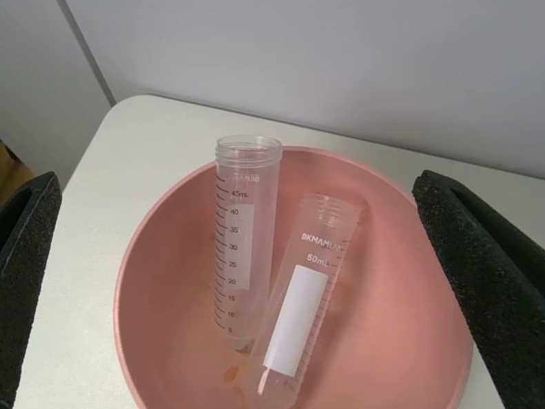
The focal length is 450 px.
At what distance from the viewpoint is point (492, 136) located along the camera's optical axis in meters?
0.280

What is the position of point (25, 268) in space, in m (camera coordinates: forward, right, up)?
(0.089, -0.053, -0.014)

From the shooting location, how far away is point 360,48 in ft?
0.803

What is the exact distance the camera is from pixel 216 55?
27.8 centimetres

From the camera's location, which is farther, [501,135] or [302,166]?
[501,135]

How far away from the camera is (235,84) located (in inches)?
11.78

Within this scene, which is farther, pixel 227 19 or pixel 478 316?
pixel 227 19

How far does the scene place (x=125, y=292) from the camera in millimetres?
196

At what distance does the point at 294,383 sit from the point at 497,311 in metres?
0.148

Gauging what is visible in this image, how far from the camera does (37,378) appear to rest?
252mm

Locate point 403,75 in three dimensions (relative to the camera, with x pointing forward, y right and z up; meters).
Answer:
(0.254, 0.070, 0.070)

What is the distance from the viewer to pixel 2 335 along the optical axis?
77mm

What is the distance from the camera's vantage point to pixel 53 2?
0.278 m

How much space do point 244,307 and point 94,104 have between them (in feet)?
0.864

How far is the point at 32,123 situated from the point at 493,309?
0.592 metres

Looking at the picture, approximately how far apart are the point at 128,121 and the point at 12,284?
26.5cm

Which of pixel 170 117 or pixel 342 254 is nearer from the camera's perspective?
pixel 342 254
